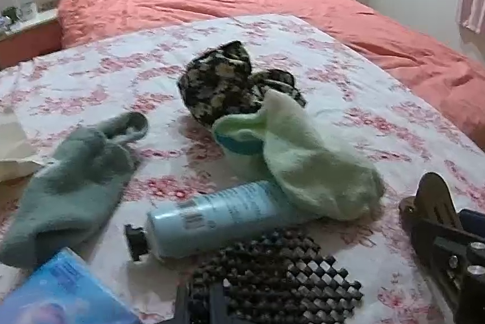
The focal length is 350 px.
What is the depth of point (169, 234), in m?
0.145
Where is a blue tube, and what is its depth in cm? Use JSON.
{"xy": [218, 216], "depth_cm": 15.1}
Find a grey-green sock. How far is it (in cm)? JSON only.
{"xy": [71, 195], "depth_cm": 16.7}
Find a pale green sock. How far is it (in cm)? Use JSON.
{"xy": [315, 166], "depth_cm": 15.4}
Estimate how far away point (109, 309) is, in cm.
12.2
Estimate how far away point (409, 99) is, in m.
0.250
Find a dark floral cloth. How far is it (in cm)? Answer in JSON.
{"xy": [231, 82], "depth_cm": 19.0}
